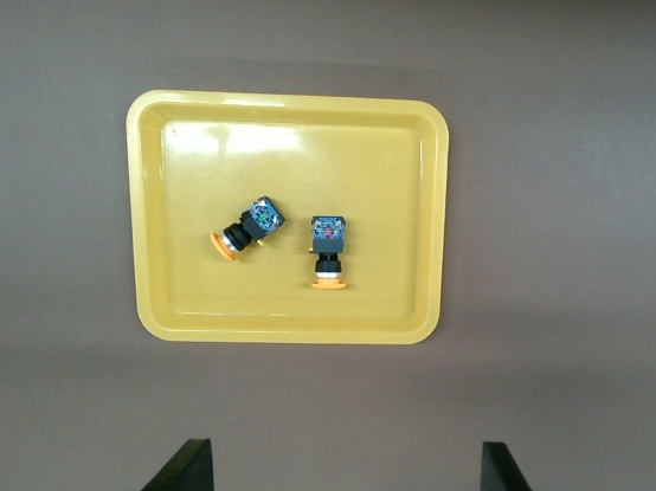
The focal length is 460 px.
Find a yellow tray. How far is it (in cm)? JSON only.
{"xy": [364, 160], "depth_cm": 51.0}
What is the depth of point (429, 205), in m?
0.505
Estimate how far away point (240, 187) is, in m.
0.508
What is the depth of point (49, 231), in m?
0.506
